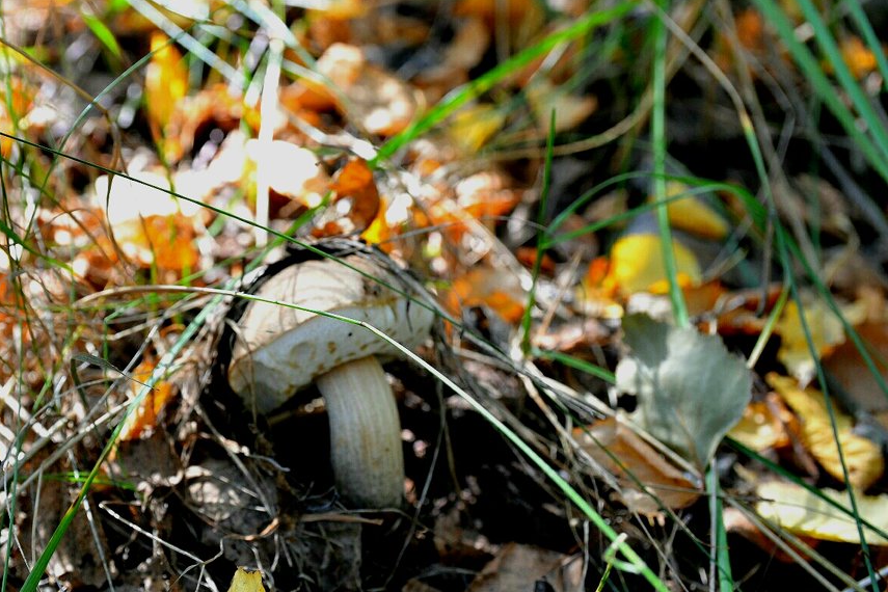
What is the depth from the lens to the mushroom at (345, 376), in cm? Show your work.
Edge pixels: (353, 241), (353, 504)
Physical span across the line of sight ≈ 7.3 cm
Apparent span = 504 − 241 = 263 px
Focal length ≈ 2410 px
Distance = focal length × physical span / apparent span = 2410 × 7.3 / 263 = 66.9 cm
